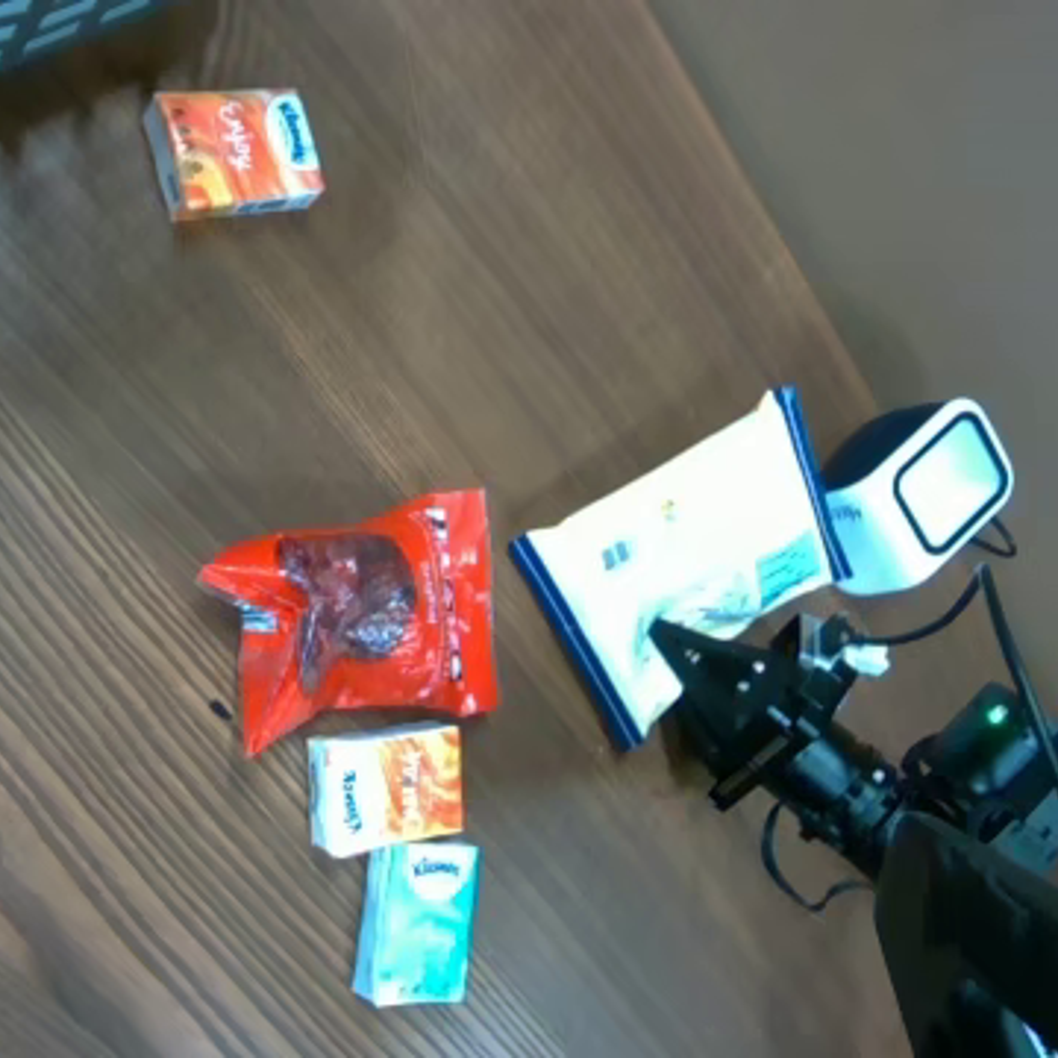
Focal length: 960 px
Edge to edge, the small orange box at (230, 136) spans 7 cm.
